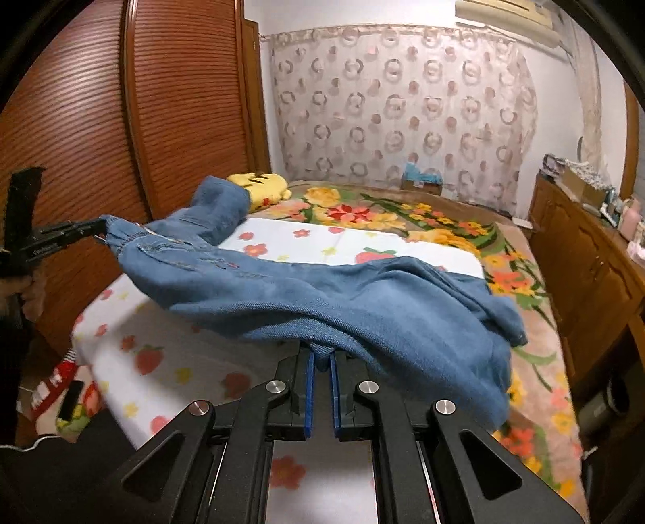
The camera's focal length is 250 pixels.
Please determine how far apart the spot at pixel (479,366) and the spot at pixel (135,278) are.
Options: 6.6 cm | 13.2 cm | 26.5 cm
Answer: 26.5 cm
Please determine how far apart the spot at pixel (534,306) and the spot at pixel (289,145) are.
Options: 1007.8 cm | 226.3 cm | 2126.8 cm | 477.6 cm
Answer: 226.3 cm
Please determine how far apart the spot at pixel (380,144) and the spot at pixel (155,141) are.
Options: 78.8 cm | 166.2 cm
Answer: 166.2 cm
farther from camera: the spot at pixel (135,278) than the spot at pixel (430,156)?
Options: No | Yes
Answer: No
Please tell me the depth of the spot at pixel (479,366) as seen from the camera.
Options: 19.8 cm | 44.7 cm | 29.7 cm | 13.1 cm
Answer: 13.1 cm
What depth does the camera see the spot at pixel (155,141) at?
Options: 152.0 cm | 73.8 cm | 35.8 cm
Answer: 73.8 cm
